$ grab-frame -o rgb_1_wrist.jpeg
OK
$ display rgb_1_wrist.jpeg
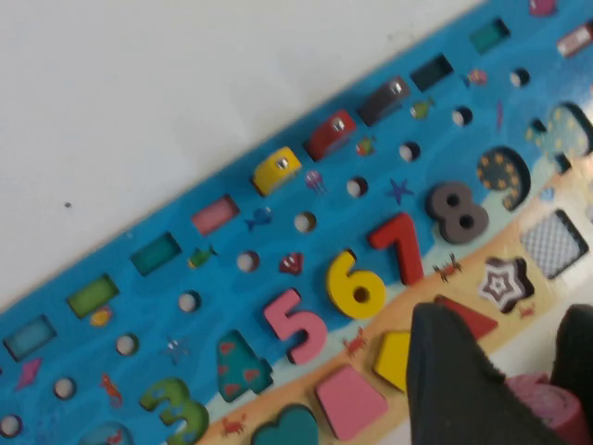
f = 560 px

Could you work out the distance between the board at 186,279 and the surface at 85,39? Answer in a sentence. The distance separating the board at 186,279 and the surface at 85,39 is roughly 15.1 cm.
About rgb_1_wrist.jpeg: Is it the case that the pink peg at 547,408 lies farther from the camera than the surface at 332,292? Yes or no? no
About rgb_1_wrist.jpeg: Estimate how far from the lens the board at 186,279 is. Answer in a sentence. The camera is separated from the board at 186,279 by 30.2 cm.
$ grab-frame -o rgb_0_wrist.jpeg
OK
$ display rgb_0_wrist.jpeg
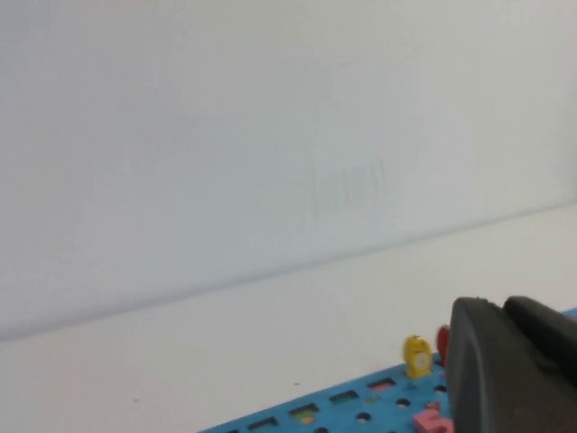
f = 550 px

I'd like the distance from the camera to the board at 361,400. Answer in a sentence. The depth of the board at 361,400 is 48.6 cm.
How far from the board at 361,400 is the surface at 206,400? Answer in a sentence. A string stretched from the surface at 206,400 to the board at 361,400 would measure 15.2 cm.
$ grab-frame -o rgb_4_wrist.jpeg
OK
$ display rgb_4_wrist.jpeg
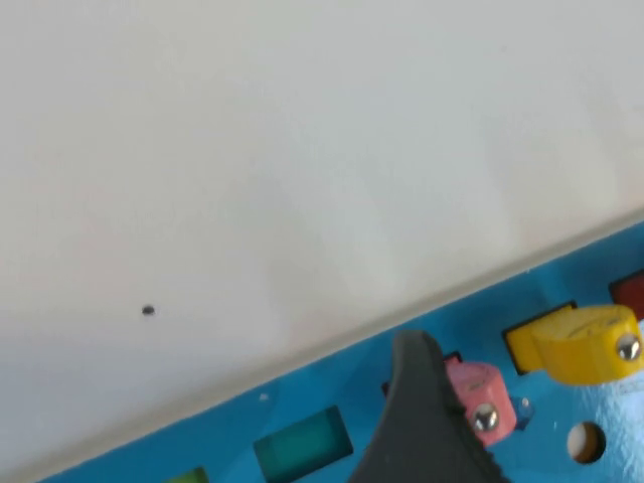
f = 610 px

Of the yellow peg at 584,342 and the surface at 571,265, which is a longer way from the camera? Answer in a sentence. Given the yellow peg at 584,342 and the surface at 571,265, the farther one from the lens is the surface at 571,265.
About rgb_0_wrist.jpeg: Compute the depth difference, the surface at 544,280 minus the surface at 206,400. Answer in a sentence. The surface at 544,280 is more remote from the camera than the surface at 206,400 by 16.2 cm.
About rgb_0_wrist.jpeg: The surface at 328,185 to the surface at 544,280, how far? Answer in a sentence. Measured in 3D, the distance from the surface at 328,185 to the surface at 544,280 is 32.0 cm.
